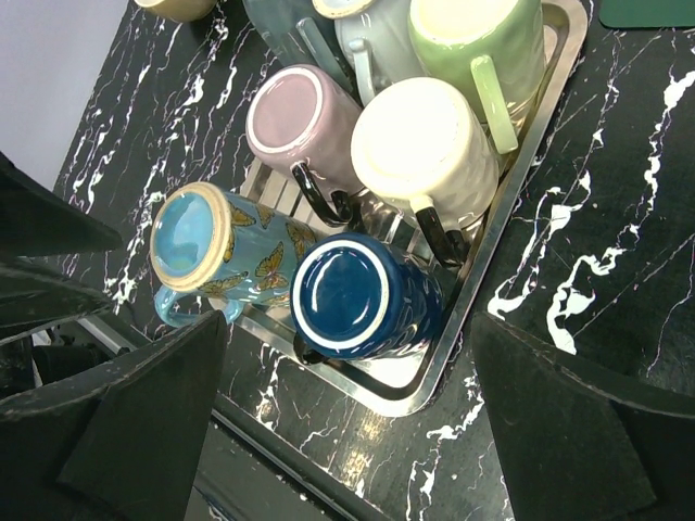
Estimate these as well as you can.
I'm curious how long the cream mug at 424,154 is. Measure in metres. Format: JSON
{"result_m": 0.114}
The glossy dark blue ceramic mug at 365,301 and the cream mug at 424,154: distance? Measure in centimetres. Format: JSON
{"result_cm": 9.7}
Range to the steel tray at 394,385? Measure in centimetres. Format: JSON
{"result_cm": 33.1}
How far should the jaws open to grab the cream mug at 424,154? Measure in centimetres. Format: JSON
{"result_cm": 7.2}
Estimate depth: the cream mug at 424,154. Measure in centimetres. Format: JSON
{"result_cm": 26.2}
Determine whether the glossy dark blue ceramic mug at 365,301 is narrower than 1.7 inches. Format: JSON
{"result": false}
